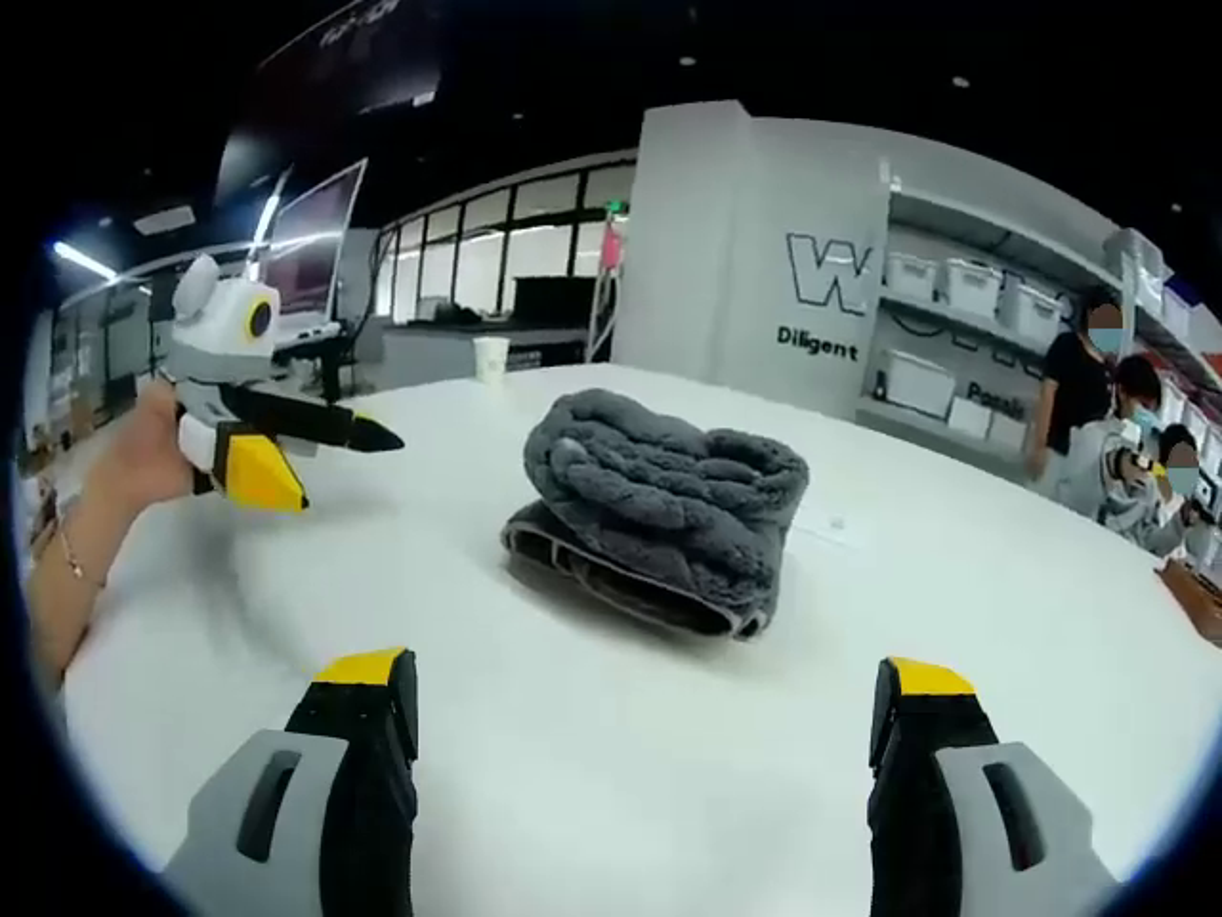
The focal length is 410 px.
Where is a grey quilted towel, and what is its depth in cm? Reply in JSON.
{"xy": [663, 514], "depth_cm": 18.2}
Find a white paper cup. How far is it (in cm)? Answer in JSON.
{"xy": [489, 348], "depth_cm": 69.9}
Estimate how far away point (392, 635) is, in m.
0.168
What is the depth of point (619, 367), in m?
1.070
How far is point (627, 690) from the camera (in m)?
0.166
